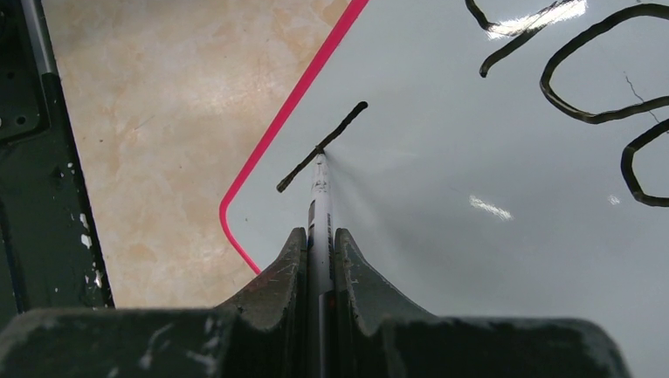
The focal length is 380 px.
What's the depth to pixel (611, 161)?
(1) 0.22 m
(2) 0.13 m
(2) 0.13 m
Say the depth of pixel (465, 279).
(1) 0.37 m
(2) 0.18 m
(2) 0.18 m
Now find how far pixel (575, 262) is from pixel (68, 192).
(1) 1.39 m
(2) 0.17 m
(3) 0.35 m
(4) 0.70 m
(3) 0.35 m
Measure pixel (465, 279) to pixel (611, 161), straight line.
(1) 0.03 m
(2) 0.05 m
(3) 0.08 m
(4) 0.14 m
(3) 0.08 m
Is pixel (634, 191) further away from the camera than pixel (64, 221)?
(1) Yes
(2) No
(2) No
Camera distance of pixel (575, 262)?
(1) 0.27 m
(2) 0.15 m
(2) 0.15 m
Is the separation between pixel (68, 192) and the camera under 0.6 m?
(1) No
(2) Yes
(2) Yes
Is pixel (138, 116) less than 0.72 m out from the lens?
(1) Yes
(2) No
(1) Yes
